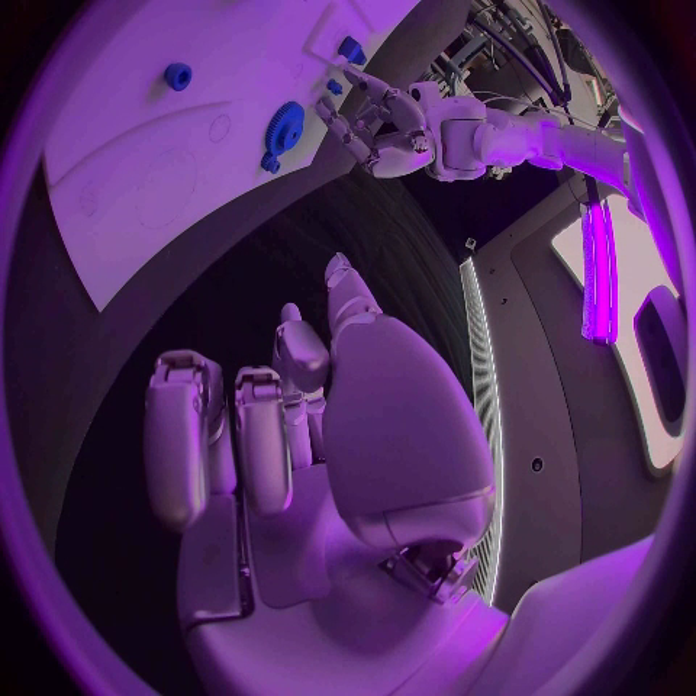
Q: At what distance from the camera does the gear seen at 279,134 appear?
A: The depth at the gear seen at 279,134 is 17.6 cm.
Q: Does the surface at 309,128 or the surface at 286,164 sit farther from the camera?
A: Between the surface at 309,128 and the surface at 286,164, the one lying at greater depth is the surface at 286,164.
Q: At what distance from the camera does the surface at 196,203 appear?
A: As far as I can tell, the surface at 196,203 is 15.3 cm from the camera.
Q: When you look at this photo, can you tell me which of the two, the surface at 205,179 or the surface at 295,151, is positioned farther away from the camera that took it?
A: From the camera's viewpoint, the farther of the surface at 205,179 and the surface at 295,151 is the surface at 295,151.
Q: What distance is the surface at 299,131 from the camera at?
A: In camera coordinates, the surface at 299,131 has a depth of 18.9 cm.
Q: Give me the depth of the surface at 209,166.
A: The distance from the camera to the surface at 209,166 is 13.4 cm.
